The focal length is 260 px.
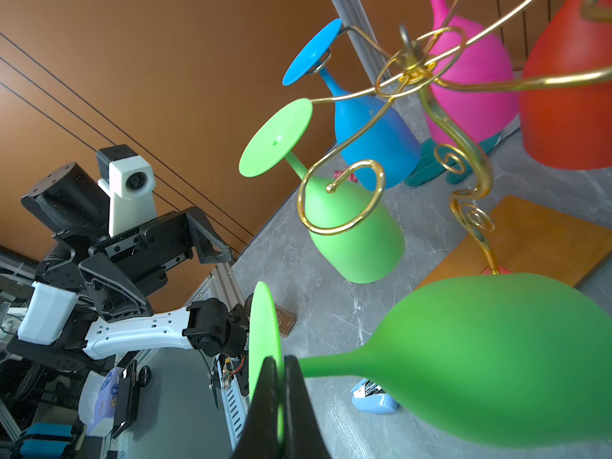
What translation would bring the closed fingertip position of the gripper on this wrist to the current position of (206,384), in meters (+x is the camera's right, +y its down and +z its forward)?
(-0.221, 0.287, 0.489)

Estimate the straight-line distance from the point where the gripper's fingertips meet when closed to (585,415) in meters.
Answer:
0.114

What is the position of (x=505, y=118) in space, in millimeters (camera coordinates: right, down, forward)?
(196, -103, 274)

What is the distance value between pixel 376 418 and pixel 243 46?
75.7 cm

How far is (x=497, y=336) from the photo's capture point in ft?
0.362

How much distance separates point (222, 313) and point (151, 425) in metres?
0.388

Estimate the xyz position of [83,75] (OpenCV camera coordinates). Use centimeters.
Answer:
(-46.9, -30.4, 49.0)

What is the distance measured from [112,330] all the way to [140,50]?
21.63 inches

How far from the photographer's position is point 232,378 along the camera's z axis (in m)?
0.546

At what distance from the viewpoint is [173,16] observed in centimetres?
52.6

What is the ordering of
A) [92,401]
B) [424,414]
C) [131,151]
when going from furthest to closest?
[92,401], [131,151], [424,414]

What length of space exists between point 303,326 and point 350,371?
414mm

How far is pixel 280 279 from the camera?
0.623m

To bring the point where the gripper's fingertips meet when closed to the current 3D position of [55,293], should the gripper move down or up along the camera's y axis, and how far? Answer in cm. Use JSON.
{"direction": "down", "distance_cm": 3.6}

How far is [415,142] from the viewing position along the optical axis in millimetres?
325

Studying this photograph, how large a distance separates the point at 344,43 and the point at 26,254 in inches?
38.81

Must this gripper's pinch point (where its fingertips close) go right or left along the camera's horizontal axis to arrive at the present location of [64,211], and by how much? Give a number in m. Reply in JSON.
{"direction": "left", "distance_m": 0.257}

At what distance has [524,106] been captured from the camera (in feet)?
0.736

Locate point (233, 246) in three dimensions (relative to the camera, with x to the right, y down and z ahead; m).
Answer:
(-0.241, 0.053, 0.830)

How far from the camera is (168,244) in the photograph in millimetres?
290

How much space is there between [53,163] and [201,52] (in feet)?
1.352

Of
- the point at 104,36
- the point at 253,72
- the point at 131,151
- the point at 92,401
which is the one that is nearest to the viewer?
the point at 131,151

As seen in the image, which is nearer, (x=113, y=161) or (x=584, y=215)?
(x=113, y=161)

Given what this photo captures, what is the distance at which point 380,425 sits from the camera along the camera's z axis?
1.202 ft

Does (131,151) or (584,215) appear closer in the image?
(131,151)

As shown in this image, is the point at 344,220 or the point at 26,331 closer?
the point at 344,220

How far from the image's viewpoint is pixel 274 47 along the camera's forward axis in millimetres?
652
